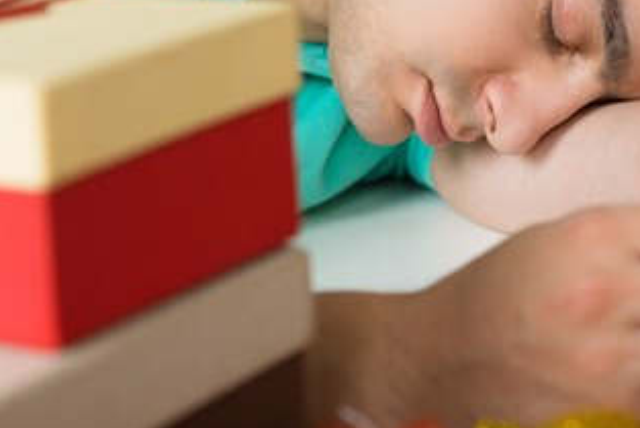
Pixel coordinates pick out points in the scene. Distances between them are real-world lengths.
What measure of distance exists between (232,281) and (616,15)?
0.66m

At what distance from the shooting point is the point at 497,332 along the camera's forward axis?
86cm

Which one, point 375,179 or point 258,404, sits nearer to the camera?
point 258,404

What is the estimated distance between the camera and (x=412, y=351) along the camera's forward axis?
86 centimetres

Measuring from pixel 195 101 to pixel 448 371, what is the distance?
0.94 feet

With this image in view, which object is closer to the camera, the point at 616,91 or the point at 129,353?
the point at 129,353

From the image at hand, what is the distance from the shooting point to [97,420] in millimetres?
589

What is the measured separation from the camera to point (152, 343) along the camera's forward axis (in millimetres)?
612

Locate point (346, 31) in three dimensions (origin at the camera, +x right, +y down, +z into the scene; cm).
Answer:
(2, -15, 146)

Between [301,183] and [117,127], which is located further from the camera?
[301,183]

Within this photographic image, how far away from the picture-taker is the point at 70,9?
0.69 meters

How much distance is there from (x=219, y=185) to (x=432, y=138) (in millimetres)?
734

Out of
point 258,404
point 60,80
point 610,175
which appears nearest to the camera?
point 60,80

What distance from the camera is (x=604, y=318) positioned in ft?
2.74

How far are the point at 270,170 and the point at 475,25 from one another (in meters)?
0.63

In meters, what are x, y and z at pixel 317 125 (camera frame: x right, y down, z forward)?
(0.00, -0.08, 1.49)

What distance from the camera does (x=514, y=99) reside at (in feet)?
4.28

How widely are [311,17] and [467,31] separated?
1.06ft

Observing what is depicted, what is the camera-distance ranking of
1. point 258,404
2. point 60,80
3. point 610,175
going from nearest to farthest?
point 60,80 → point 258,404 → point 610,175

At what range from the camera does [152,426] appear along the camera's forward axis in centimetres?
62

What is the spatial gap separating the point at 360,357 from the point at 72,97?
327 millimetres

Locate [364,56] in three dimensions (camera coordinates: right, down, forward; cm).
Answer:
(4, -13, 142)

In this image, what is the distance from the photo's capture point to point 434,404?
861mm
